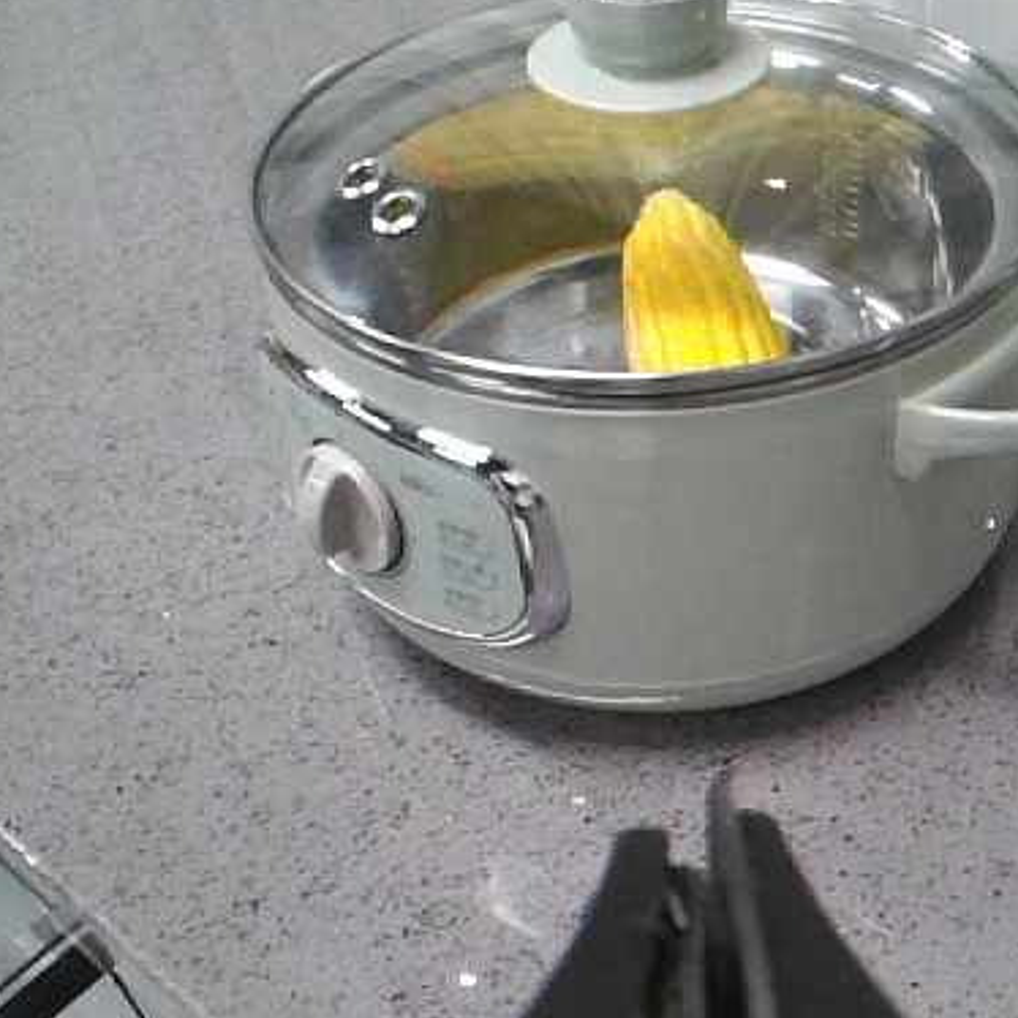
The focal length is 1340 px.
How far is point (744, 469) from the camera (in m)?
0.335
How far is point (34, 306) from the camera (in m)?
0.606
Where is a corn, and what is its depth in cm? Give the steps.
Location: (692, 298)
Endpoints: (625, 284), (750, 272)
Size in pixels = sqrt((750 - 625)**2 + (284 - 272)**2) = 126 px
True size ~ 4.2 cm
Distance from the camera = focal length * true size / size in pixels = 1340 * 4.2 / 126 = 44.7 cm
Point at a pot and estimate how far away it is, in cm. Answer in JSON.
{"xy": [583, 529], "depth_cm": 34.5}
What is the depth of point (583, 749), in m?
0.416
